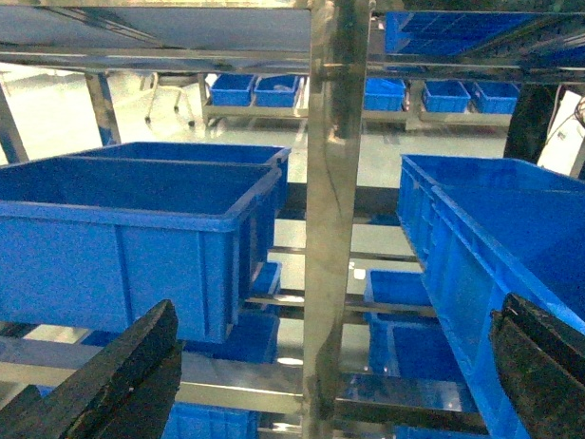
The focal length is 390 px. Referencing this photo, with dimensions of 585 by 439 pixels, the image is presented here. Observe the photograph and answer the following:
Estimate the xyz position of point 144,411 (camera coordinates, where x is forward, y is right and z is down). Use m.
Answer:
(0.085, -0.033, 0.043)

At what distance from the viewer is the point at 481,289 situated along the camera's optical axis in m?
0.408

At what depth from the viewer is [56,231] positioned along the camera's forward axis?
458 mm

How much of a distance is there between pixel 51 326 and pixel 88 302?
3.61 inches

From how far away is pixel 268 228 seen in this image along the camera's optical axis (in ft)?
2.323

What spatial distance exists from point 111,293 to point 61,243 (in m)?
0.082

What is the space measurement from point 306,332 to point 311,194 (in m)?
0.152

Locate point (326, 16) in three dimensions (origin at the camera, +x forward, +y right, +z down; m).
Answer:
(0.255, 0.022, -0.134)

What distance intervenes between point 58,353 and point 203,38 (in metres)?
0.421

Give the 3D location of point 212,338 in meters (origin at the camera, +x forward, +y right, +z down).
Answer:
(0.486, -0.101, 0.151)

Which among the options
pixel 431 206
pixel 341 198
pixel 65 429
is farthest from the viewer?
pixel 431 206

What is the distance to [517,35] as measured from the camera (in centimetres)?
44.3

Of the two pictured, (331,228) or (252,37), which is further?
(252,37)

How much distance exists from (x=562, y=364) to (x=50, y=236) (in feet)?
1.691

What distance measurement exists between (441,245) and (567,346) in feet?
1.699

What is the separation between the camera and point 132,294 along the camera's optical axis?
473mm

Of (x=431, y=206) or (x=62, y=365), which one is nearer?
(x=62, y=365)

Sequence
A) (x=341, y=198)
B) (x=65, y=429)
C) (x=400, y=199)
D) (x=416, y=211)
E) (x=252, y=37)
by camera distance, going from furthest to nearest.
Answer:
(x=400, y=199)
(x=416, y=211)
(x=252, y=37)
(x=341, y=198)
(x=65, y=429)

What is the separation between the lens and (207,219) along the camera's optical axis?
1.373ft

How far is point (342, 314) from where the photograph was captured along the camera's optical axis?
367mm

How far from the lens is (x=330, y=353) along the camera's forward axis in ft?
1.280

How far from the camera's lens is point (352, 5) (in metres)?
0.250

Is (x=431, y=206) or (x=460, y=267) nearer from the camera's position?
(x=460, y=267)
